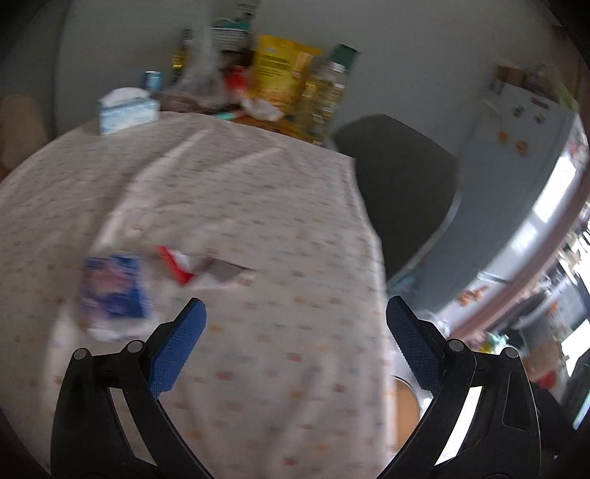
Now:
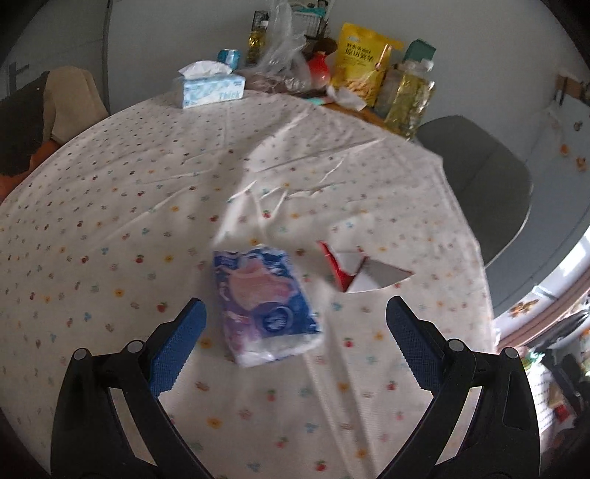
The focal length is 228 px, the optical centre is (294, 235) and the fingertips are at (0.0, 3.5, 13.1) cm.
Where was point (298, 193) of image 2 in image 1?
[168, 206]
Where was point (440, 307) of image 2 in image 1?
[299, 303]
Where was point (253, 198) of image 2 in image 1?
[130, 214]
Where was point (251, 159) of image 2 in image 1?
[137, 180]
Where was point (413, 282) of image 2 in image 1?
[266, 279]
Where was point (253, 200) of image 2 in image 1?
[130, 216]
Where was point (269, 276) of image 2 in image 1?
[115, 273]
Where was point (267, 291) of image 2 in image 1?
[112, 284]
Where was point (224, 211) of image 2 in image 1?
[101, 226]
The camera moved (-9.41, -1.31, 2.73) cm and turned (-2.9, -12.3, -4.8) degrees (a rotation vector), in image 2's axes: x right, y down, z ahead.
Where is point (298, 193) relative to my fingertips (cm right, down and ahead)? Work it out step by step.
Same point in image 1: (168, 206)
Lens distortion: too large to triangulate
Depth ~ 23.0 cm
Right of the camera = (x - centre x) * depth / focal length = (298 - 294) * 23.0 / 228 = 0.4 cm
Down from the camera = (y - centre y) * depth / focal length = (193 - 235) * 23.0 / 228 = -4.2 cm
Offset = (right, down, depth) - fingertips = (0.4, -4.2, 23.0) - (0.0, 3.5, 13.1) = (0.4, -7.7, 9.9) cm
Between the fingers? no
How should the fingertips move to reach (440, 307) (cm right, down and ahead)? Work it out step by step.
Same point in image 1: (299, 303)
Lens distortion: too large to triangulate
Depth ~ 17.3 cm
Right of the camera ~ 13.6 cm
Down from the camera ~ 6.8 cm
Offset = (right, down, depth) - fingertips = (13.6, 6.8, 17.3) - (0.0, 3.5, 13.1) = (13.6, 3.3, 4.2) cm
Between the fingers? no
